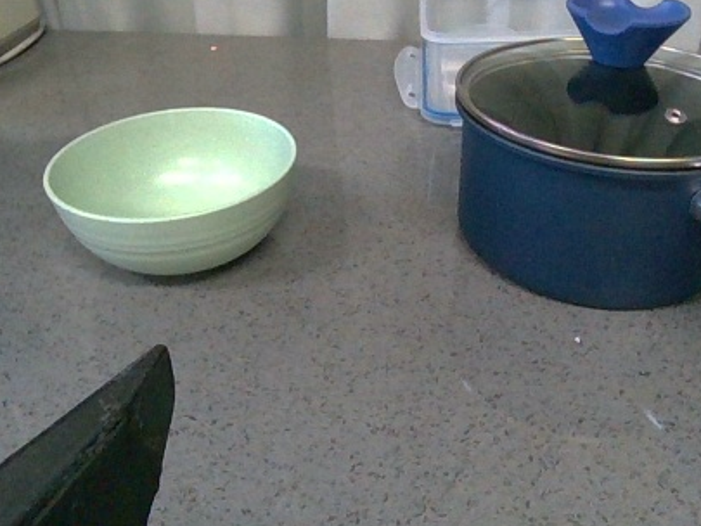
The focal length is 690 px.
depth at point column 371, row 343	335 millimetres
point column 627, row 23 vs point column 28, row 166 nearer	point column 627, row 23
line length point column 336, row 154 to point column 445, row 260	151 millimetres
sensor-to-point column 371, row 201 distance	446 millimetres
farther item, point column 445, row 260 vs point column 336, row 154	point column 336, row 154
